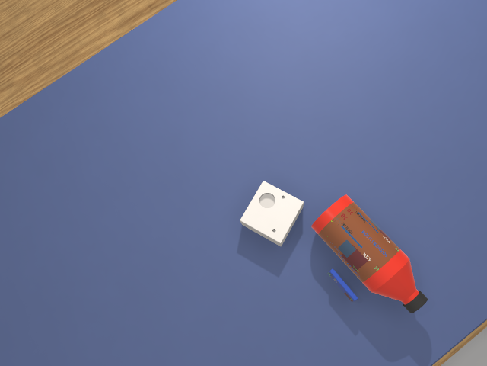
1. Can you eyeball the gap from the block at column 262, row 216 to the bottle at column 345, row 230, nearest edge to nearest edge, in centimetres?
3
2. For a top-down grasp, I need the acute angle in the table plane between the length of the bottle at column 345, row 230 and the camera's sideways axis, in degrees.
50
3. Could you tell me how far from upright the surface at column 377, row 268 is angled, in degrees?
67
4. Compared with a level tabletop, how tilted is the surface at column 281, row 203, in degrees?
0
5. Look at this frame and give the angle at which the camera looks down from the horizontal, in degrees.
72
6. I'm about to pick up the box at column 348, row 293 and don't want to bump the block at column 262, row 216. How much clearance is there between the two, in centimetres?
8
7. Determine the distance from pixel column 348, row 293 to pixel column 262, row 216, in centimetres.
16
